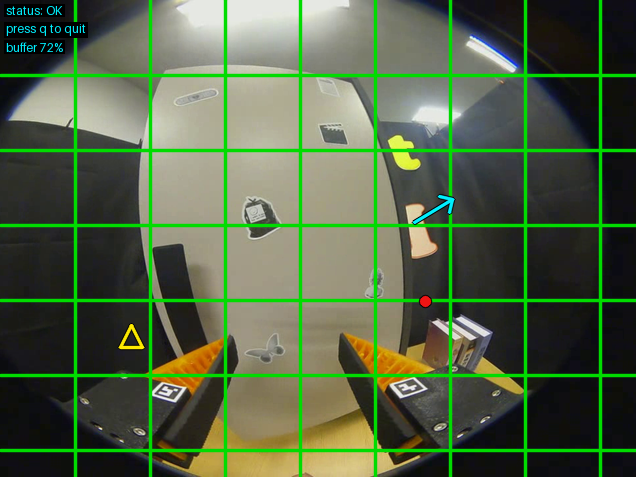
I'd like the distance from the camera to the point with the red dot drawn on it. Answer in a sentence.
It's 0.996 meters away.
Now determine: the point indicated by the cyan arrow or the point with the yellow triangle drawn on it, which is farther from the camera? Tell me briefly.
Probably the point indicated by the cyan arrow.
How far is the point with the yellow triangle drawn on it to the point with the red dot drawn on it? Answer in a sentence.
I get 1.448 meters.
